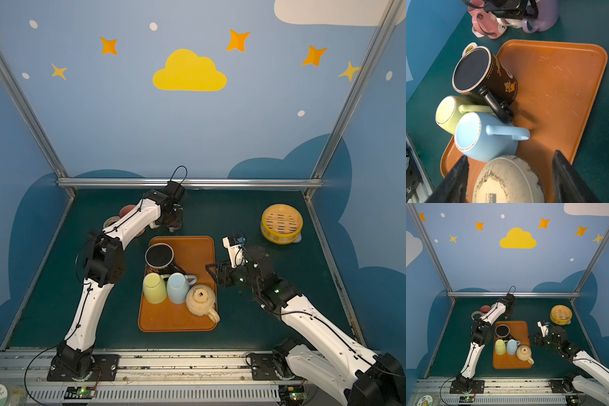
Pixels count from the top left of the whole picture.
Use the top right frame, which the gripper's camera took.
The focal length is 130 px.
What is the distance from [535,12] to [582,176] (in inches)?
11.99

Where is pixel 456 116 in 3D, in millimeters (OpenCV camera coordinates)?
(-99, 26, 257)

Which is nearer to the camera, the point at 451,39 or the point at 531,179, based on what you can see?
the point at 531,179

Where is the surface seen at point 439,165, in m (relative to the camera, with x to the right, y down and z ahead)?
(-0.184, 0.158, 0.369)

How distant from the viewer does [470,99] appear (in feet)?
0.892

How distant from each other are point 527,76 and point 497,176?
0.708 ft

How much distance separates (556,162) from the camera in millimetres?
94

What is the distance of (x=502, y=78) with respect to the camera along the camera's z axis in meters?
0.271

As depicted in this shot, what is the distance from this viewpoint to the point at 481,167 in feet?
0.996

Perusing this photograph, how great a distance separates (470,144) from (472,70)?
13.1cm

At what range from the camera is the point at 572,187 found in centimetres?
7.3

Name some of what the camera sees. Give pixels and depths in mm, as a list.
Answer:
- pink mug (486, 23): 384 mm
- cream mug (509, 186): 178 mm

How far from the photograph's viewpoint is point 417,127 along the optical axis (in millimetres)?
488

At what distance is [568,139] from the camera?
0.790ft

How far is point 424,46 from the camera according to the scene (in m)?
0.597

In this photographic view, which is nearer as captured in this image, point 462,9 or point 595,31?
point 595,31

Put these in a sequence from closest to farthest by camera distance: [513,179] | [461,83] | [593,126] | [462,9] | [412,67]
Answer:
1. [513,179]
2. [593,126]
3. [461,83]
4. [412,67]
5. [462,9]

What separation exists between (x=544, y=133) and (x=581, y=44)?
192 millimetres
